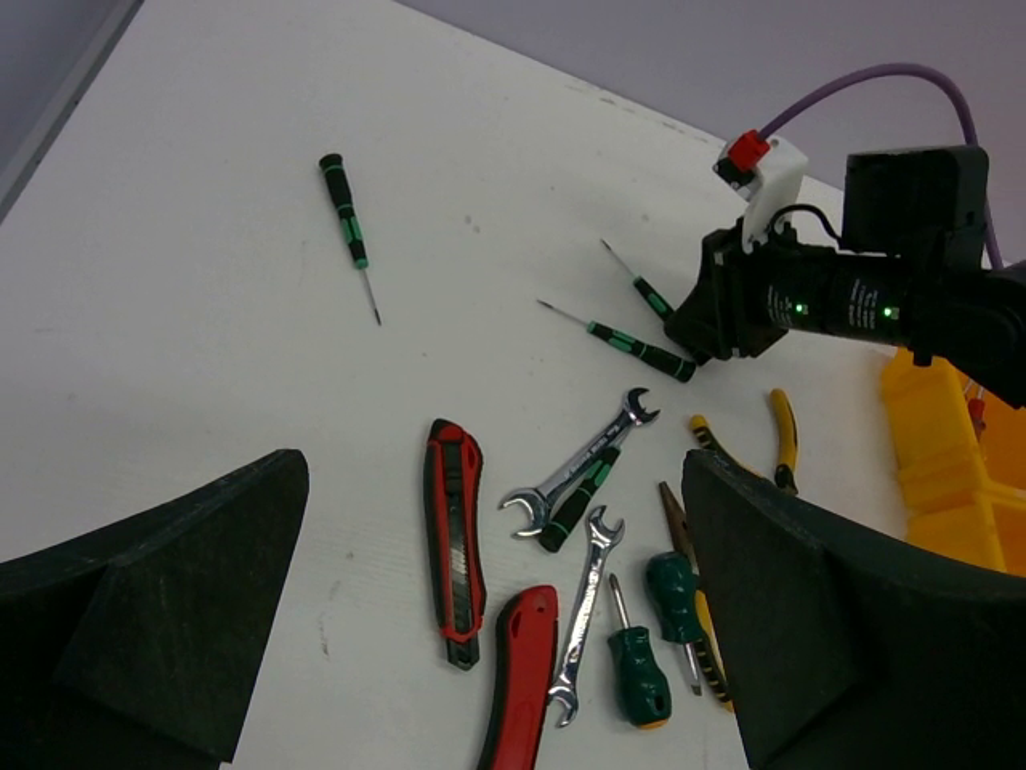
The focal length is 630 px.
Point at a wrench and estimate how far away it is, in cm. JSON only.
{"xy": [603, 538], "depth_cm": 45.2}
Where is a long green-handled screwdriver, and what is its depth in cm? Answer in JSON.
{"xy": [661, 360], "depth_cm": 52.6}
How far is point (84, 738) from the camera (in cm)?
7.6
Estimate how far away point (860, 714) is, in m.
0.074
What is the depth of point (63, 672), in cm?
7.1
